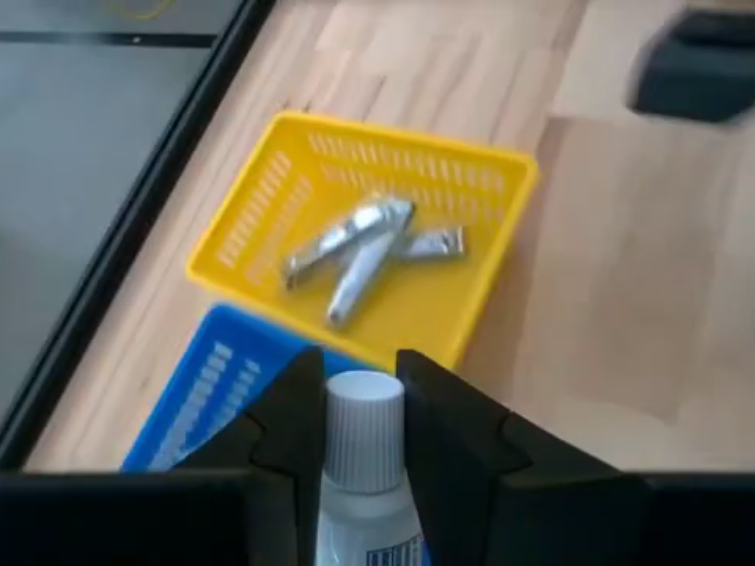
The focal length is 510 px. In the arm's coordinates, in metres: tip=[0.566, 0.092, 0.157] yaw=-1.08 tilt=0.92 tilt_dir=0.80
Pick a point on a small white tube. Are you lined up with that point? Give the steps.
Small white tube: at (365, 456)
Going straight down, the gripper lands at: (362, 376)
Offset right in the picture: about 0.004 m
Offset up in the picture: about -0.019 m
Picture right, in the arm's axes = (cos(yaw), sin(yaw)) = (cos(-1.08), sin(-1.08)) = (0.471, -0.882)
Picture up, in the arm's axes = (-sin(yaw), cos(yaw)) = (0.882, 0.471)
Move = offset right * picture right + offset up * picture up = 0.004 * (0.471, -0.882) + (-0.019) * (0.882, 0.471) = (-0.015, -0.012) m
New position = tip + move = (0.566, 0.092) + (-0.015, -0.012) = (0.551, 0.080) m
Distance to move = sqrt((-0.015)^2 + (-0.012)^2) = 0.019 m
Lined up (within 0.02 m)? 0.019 < 0.02, so yes
